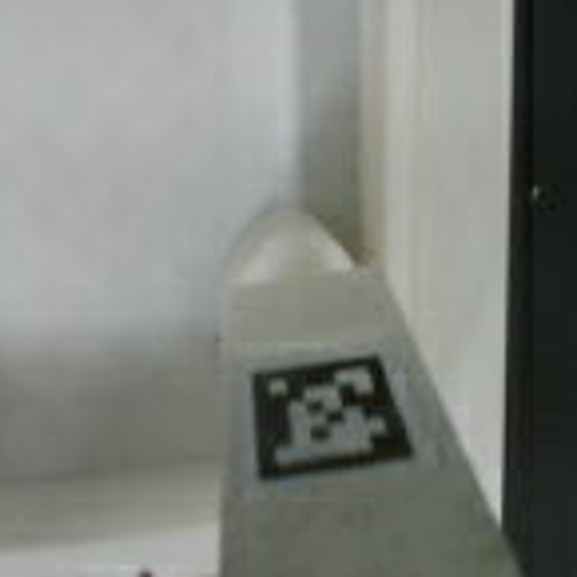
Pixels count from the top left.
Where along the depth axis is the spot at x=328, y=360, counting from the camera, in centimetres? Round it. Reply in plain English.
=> The depth of the spot at x=328, y=360 is 10 centimetres.
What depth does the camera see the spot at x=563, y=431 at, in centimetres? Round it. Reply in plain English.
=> The camera is separated from the spot at x=563, y=431 by 17 centimetres.
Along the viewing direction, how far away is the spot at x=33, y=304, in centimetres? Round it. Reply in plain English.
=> From the viewpoint of this photo, the spot at x=33, y=304 is 15 centimetres away.
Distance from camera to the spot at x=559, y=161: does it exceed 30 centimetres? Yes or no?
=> No.
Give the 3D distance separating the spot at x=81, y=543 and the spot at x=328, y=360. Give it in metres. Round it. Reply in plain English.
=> The actual distance between the spot at x=81, y=543 and the spot at x=328, y=360 is close to 0.07 metres.
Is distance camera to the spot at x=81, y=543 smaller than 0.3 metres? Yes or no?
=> Yes.
